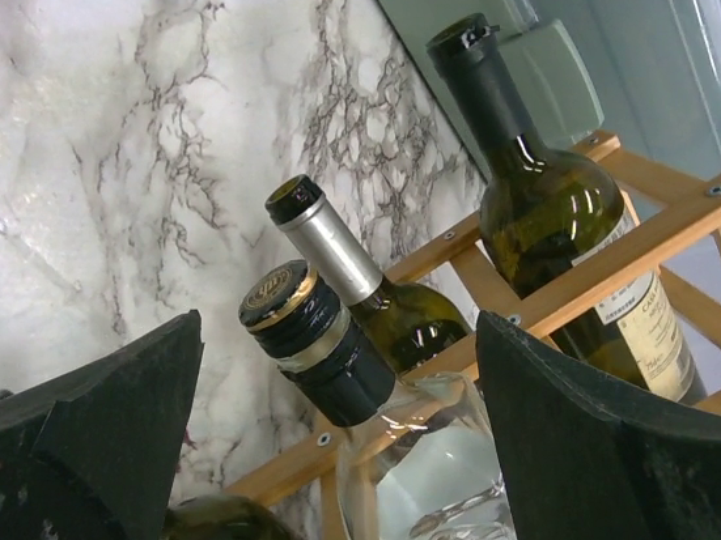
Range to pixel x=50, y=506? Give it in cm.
7.7cm
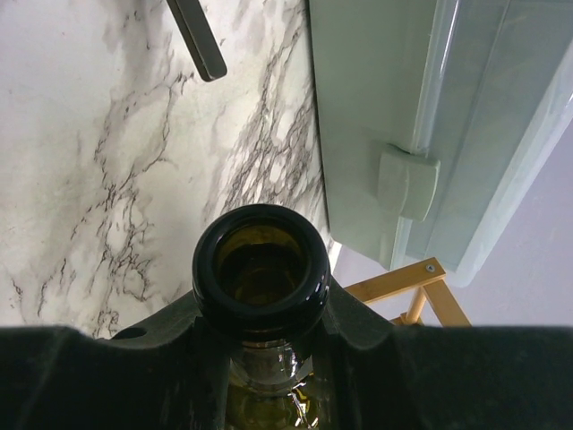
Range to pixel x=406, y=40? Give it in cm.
25.5cm
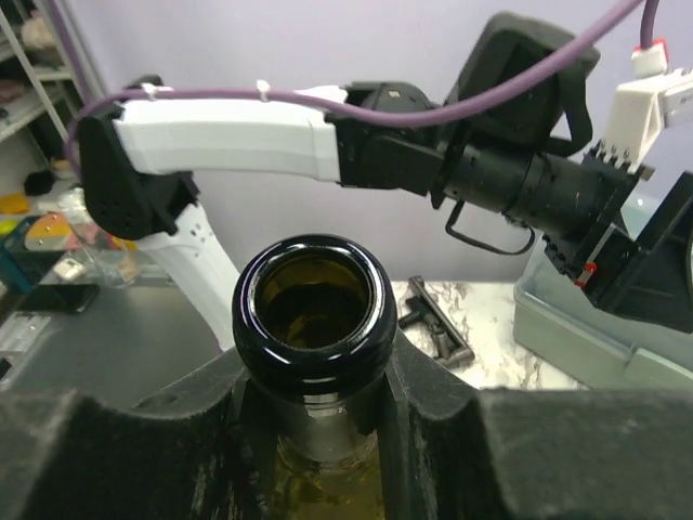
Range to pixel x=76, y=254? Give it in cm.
88.0cm
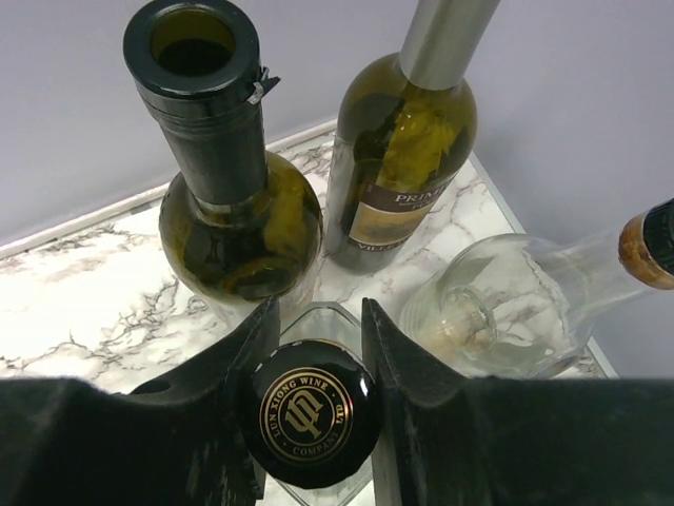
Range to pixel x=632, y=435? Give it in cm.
3.1cm
